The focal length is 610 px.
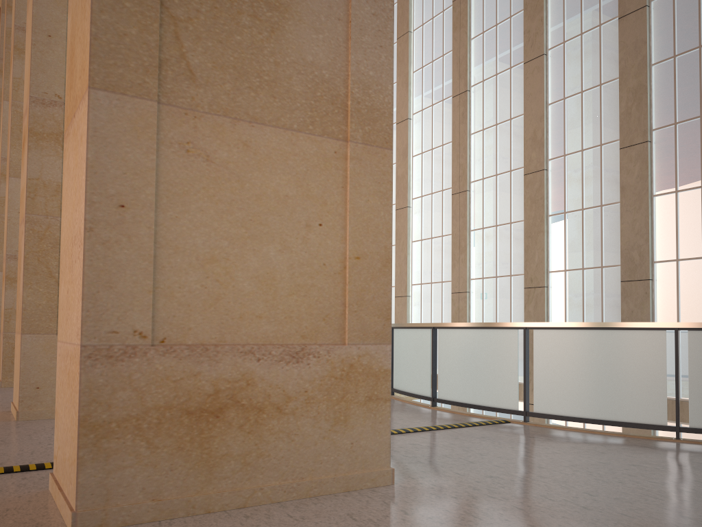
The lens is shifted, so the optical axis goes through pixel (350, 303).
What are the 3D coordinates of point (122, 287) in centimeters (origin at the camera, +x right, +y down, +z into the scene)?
(-187, -13, 496)

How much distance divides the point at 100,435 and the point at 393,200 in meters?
21.0

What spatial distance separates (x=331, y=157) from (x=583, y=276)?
1276cm

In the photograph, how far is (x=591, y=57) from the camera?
17.0m

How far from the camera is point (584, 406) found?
9.91 m

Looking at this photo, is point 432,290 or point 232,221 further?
point 432,290

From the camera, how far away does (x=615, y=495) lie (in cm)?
599

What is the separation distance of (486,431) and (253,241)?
5.78 meters

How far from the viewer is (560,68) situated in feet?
58.7

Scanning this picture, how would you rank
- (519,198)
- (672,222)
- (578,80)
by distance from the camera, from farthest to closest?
(519,198) → (578,80) → (672,222)

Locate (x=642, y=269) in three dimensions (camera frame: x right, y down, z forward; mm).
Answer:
(7371, -858, 15329)

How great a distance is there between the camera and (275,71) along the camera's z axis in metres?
5.80

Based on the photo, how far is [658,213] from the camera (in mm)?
15172

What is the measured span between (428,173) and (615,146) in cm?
790

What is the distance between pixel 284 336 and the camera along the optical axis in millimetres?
5758

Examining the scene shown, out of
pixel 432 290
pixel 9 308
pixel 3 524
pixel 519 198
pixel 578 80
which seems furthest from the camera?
pixel 432 290

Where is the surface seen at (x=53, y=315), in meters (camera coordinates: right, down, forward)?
(-5.22, 0.21, 10.64)

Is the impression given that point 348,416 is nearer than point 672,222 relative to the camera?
Yes

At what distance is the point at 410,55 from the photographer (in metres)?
24.1

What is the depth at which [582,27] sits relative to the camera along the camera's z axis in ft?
56.6

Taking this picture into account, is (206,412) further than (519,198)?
No

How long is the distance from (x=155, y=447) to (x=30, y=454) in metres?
3.55

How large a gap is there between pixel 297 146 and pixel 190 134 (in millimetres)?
1054
